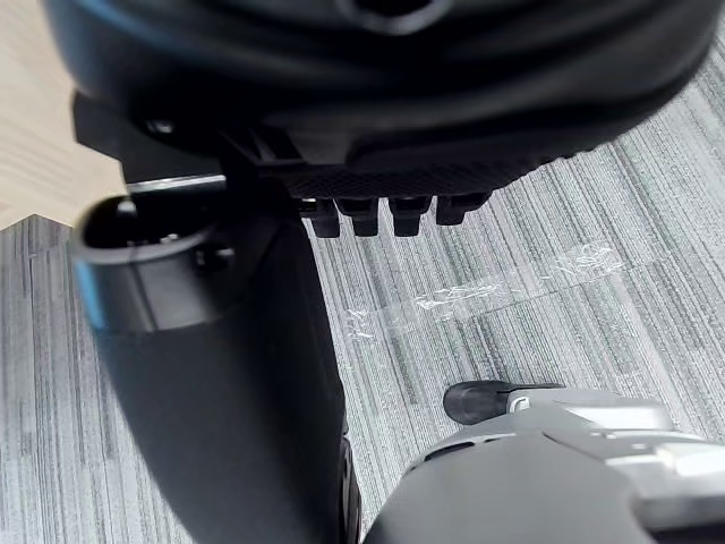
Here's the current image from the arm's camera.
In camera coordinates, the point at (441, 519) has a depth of 87mm.
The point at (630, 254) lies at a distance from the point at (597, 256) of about 45mm.
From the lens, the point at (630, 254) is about 532mm away.
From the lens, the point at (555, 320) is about 541mm away.
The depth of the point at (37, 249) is 861mm.
